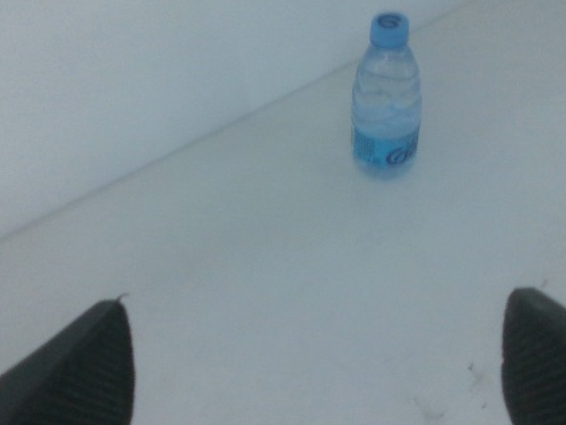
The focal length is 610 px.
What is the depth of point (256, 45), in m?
0.633
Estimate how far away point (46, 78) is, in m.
0.522
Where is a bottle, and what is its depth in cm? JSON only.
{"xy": [387, 100], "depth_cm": 53.2}
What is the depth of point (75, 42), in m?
0.516
